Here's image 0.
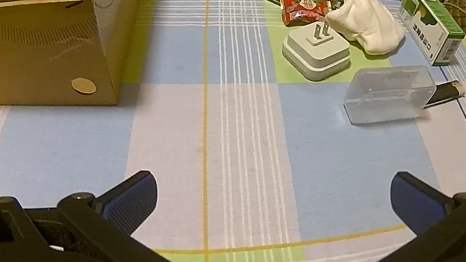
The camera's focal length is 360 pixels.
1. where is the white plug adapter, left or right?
right
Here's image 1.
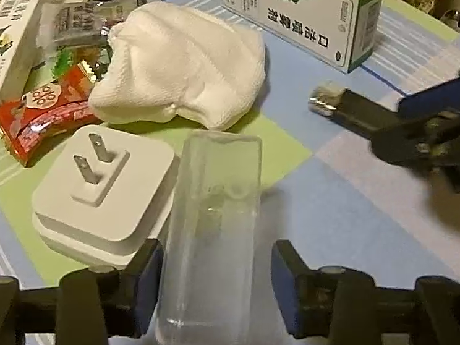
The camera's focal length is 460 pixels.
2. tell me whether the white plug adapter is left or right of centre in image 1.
left
